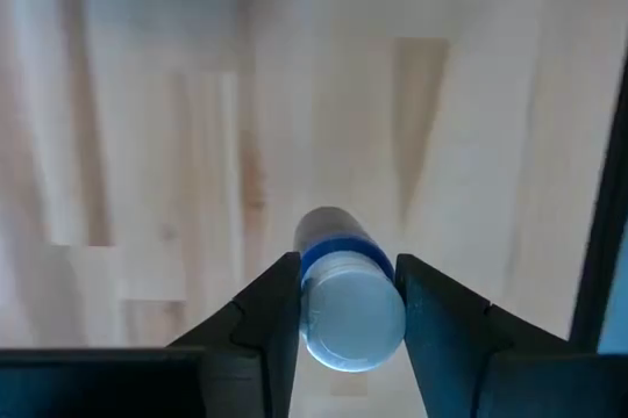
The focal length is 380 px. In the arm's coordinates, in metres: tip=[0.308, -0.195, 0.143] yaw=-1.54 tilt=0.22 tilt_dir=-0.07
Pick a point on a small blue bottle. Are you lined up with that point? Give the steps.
Small blue bottle: pixel (340, 251)
Spot straight below the gripper: (348, 277)
Error right in the image ~ -0.003 m
Error up in the image ~ 0.007 m
Image right, in the arm's axes = (cos(yaw), sin(yaw)) = (cos(-1.54), sin(-1.54)) = (0.031, -1.000)
Image up, in the arm's axes = (-sin(yaw), cos(yaw)) = (1.000, 0.031)
Move = error right * image right + error up * image up = -0.003 * (0.031, -1.000) + 0.007 * (1.000, 0.031) = (0.007, 0.003) m
Goal = tip + move = (0.308, -0.195) + (0.007, 0.003) = (0.315, -0.192) m
Distance to move = sqrt(0.007**2 + 0.003**2) = 0.008 m
Lined up (within 0.02 m)? 0.008 < 0.02, so yes
